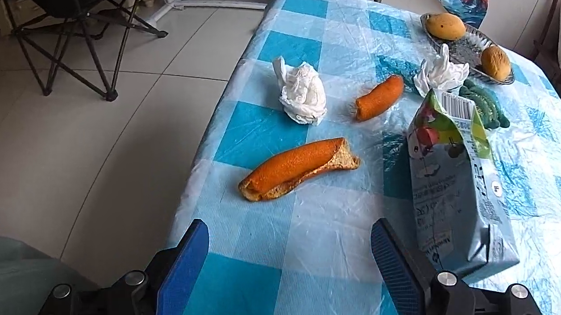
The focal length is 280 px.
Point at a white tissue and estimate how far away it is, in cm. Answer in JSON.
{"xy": [303, 99], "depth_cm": 19.2}
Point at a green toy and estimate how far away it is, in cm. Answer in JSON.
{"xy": [492, 115], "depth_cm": 19.9}
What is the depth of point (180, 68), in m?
0.90
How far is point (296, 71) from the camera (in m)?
0.20
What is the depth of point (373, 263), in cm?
13.8
